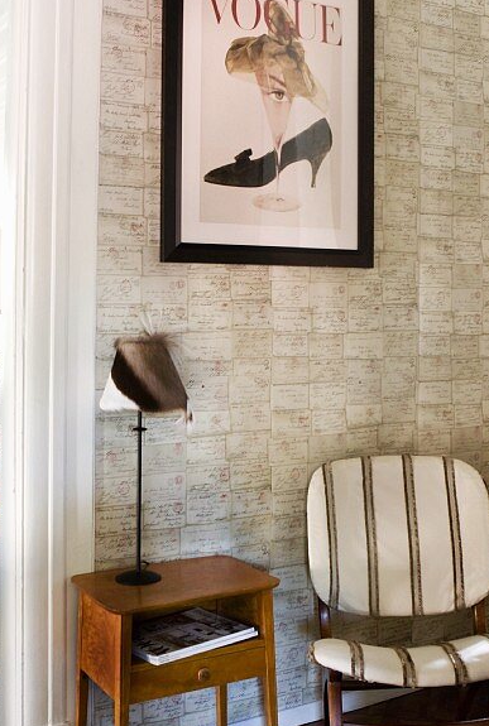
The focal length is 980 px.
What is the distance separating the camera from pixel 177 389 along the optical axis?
9.06 ft

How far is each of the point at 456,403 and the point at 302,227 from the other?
920 millimetres

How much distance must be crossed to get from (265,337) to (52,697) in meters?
1.23

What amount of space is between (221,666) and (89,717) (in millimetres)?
482

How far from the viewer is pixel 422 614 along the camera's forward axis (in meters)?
3.04

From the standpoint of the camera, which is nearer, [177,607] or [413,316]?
[177,607]

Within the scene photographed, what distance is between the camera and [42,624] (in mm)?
2796

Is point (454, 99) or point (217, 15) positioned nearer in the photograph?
point (217, 15)

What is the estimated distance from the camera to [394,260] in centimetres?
339

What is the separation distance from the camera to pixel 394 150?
3375 millimetres

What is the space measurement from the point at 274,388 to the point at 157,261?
57 centimetres

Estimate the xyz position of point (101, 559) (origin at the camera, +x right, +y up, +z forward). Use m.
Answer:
(-0.41, -0.57, 2.87)

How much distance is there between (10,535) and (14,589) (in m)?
0.15

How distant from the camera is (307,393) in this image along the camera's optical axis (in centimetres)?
323

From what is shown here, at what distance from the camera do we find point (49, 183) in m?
2.74

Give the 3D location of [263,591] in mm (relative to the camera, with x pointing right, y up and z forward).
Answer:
(54, -633, 2732)

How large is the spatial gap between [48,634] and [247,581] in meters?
0.58

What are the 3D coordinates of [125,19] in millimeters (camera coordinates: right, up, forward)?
(-343, 998, 2859)

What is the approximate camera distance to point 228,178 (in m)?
3.01

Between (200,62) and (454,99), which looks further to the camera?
(454,99)

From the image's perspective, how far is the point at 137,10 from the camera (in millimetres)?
2876
